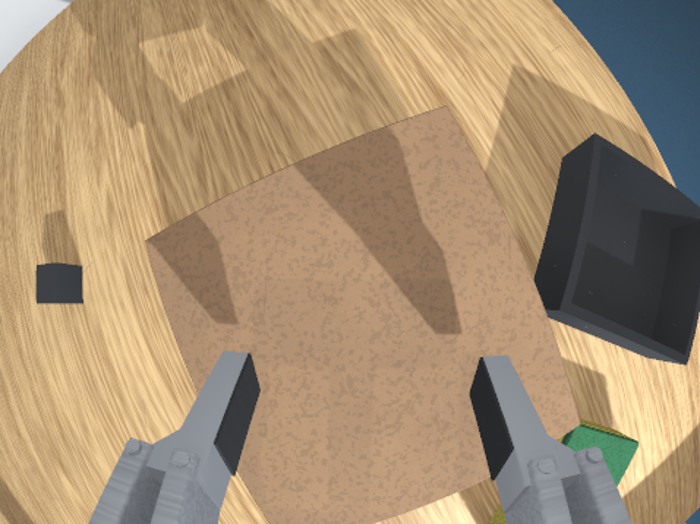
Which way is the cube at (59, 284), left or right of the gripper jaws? left
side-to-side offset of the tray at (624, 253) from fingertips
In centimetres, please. right 16.7
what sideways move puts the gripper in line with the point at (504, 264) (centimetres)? right 5.5
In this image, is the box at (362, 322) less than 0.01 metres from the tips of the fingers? No.
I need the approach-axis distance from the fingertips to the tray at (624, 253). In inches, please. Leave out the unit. 3.3
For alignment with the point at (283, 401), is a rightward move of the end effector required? No.
